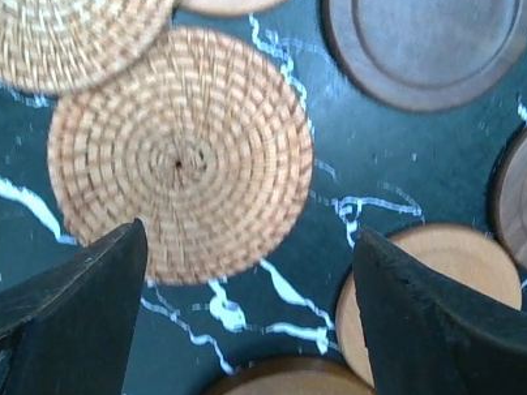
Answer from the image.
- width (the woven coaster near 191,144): 106 mm
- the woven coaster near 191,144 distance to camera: 204 mm
